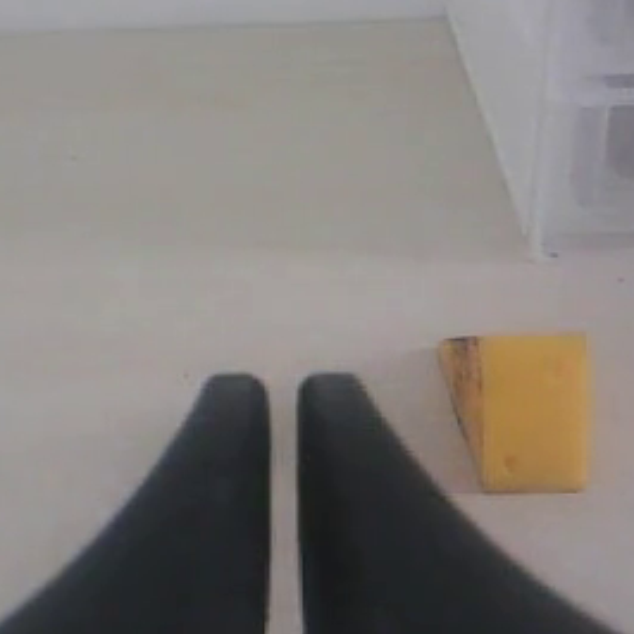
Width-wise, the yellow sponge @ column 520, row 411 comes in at 4.4 centimetres.
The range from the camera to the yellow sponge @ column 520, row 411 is 35.9 centimetres.
